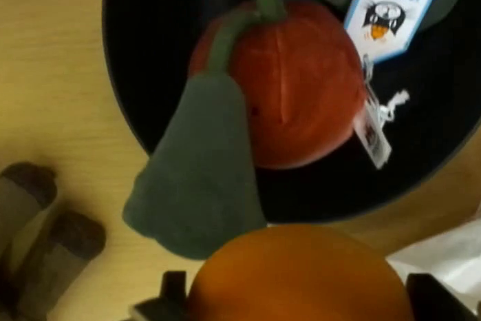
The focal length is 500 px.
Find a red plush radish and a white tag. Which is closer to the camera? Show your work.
Red plush radish: pixel (303, 104), depth ≈ 21.5 cm
White tag: pixel (390, 14), depth ≈ 25.5 cm
Comparison: 21.5 < 25.5
Answer: red plush radish
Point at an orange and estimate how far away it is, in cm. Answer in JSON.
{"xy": [303, 296], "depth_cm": 13.1}
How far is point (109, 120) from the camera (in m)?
0.297
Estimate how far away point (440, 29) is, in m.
0.268
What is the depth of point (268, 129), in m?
0.218
